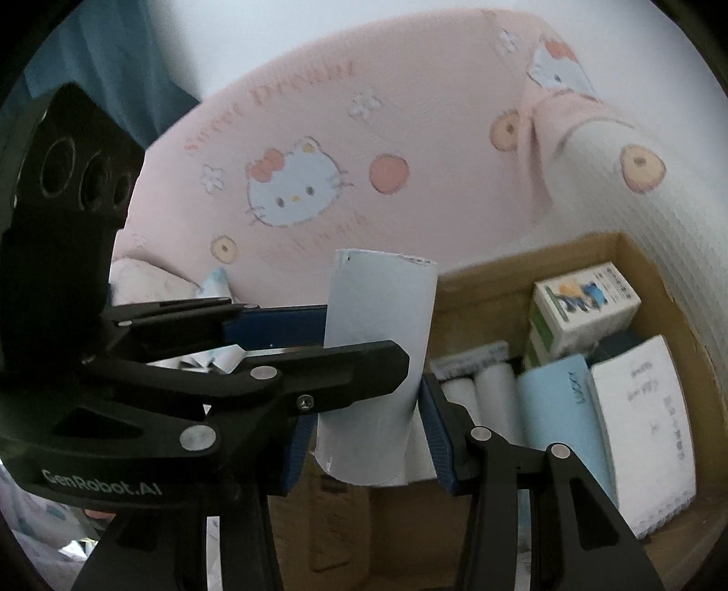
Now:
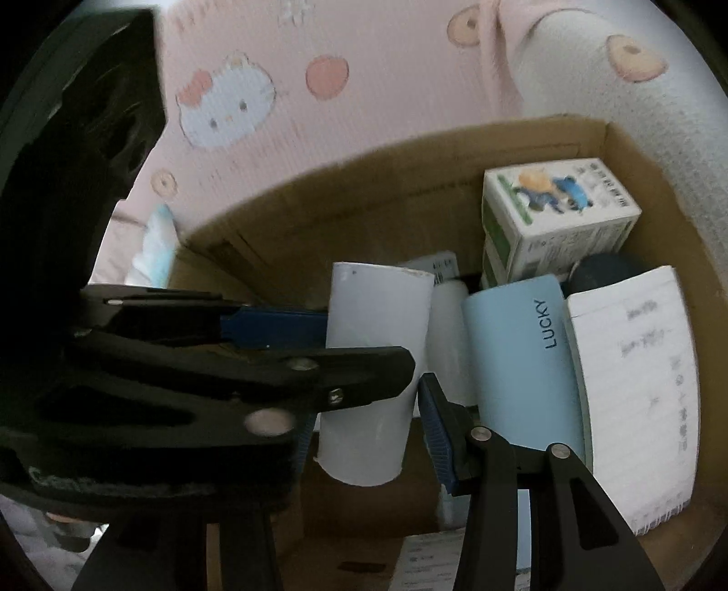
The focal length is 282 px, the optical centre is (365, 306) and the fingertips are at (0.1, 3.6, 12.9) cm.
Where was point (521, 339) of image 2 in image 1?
[559, 401]
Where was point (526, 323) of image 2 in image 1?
[562, 389]
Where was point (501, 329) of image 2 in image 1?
[547, 394]
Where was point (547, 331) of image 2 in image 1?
[577, 392]
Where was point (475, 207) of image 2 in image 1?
[525, 308]
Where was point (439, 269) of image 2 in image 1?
[494, 354]
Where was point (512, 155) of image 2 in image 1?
[553, 269]
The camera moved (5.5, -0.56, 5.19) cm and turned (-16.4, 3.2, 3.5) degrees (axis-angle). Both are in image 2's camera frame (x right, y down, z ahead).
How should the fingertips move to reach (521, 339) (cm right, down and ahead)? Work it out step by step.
Same point in image 1: (559, 401)
Lens distortion: too large to triangulate
Estimated depth ≈ 12.3 cm
Right of the camera ≈ 7.7 cm
Down from the camera ≈ 1.6 cm
From the fingertips = (right, down, depth) - fingertips = (7.7, 1.6, 12.3) - (0.1, 3.6, 12.9) = (7.6, -2.0, -0.6) cm
Between the fingers? no
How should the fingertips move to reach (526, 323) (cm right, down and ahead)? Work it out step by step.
Same point in image 1: (562, 389)
Lens distortion: too large to triangulate
Estimated depth ≈ 12.4 cm
Right of the camera ≈ 8.0 cm
Down from the camera ≈ 0.8 cm
From the fingertips = (right, down, depth) - fingertips = (8.0, 0.8, 12.4) - (0.1, 3.6, 12.9) = (7.9, -2.8, -0.5) cm
Between the fingers? no
